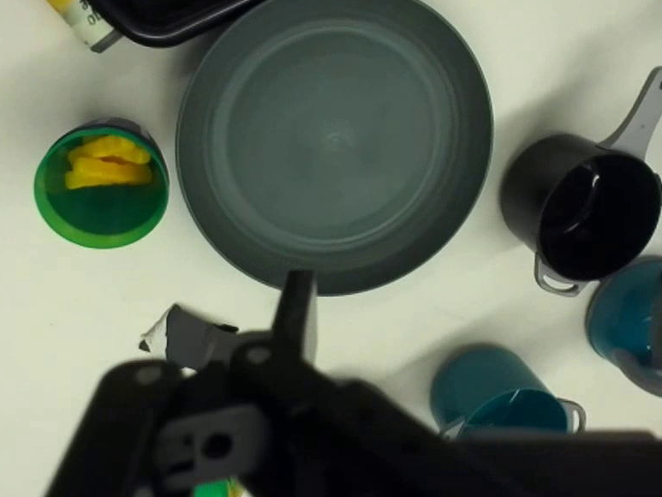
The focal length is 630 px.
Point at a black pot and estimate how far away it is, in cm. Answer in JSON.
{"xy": [581, 193], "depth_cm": 59.8}
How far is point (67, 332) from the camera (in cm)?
52.2
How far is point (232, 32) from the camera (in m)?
0.450
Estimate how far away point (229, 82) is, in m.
0.477
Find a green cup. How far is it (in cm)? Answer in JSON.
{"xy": [102, 216], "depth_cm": 42.5}
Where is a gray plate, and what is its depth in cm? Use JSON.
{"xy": [334, 134], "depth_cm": 51.6}
